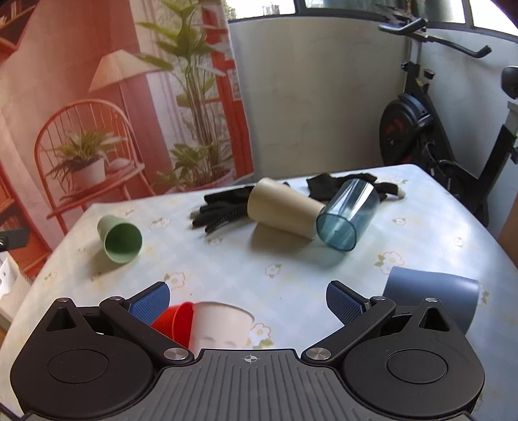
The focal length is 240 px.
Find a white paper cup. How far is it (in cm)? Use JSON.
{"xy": [220, 326], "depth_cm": 20.4}
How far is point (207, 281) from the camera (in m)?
0.32
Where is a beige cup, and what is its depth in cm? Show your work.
Pixel: (275, 205)
Edge pixels: (249, 194), (315, 220)
Span in the image = sqrt((315 - 249)^2 + (220 - 194)^2) = 71 px
Actual span ≈ 10.3 cm
Depth = focal length * actual span / span in the image = 240 * 10.3 / 71 = 34.8 cm
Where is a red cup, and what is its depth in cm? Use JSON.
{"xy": [173, 323], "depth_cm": 20.5}
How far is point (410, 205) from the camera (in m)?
0.37
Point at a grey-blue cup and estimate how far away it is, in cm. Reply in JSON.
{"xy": [344, 220], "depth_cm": 28.6}
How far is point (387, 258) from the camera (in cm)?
29.2
